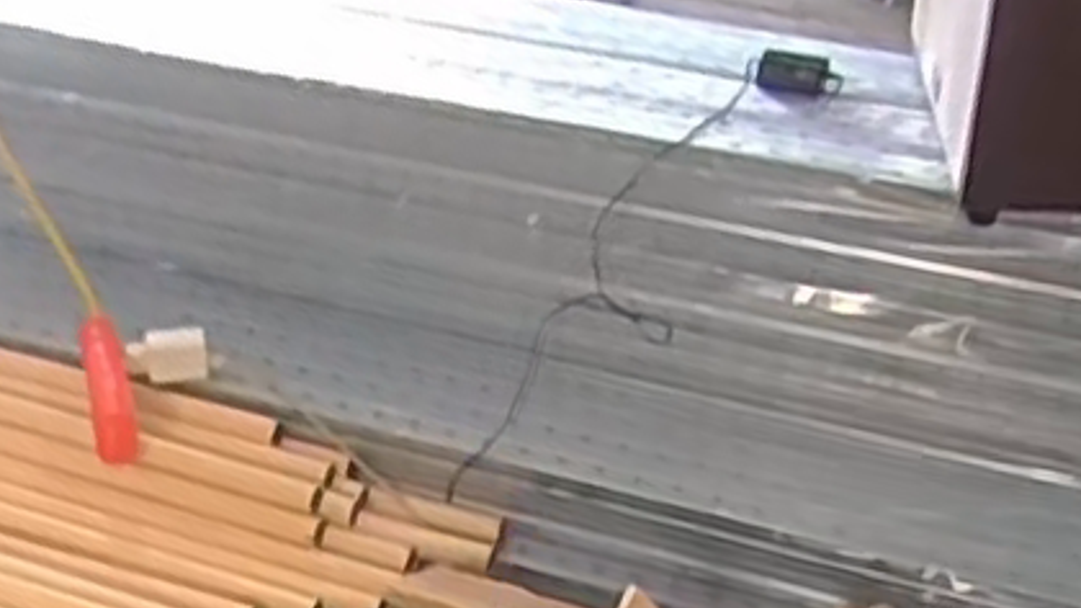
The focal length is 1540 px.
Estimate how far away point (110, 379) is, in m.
1.392
